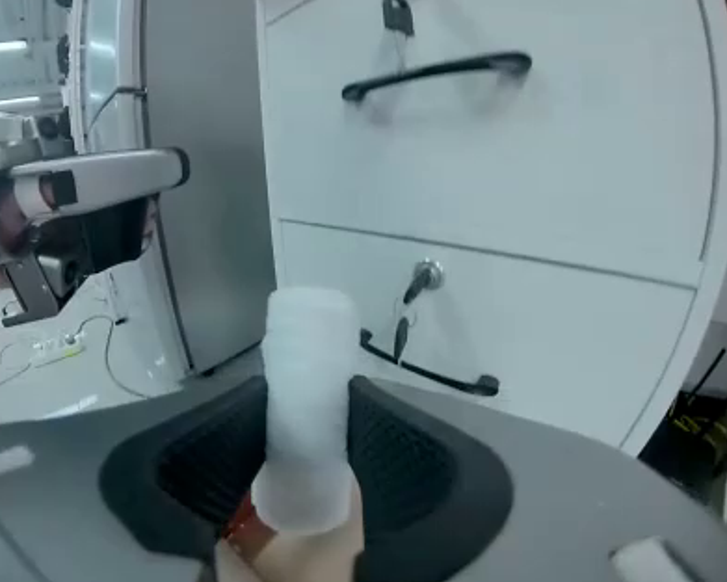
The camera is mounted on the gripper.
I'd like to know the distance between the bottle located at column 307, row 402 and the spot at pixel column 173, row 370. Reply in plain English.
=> I'd say 63.4 centimetres.
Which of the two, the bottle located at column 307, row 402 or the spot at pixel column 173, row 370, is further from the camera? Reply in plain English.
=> I think the spot at pixel column 173, row 370.
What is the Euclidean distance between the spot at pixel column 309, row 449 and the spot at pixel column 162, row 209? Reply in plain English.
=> 55.0 centimetres or so.
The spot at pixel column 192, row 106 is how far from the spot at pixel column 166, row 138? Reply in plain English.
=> That's roughly 9.1 centimetres.
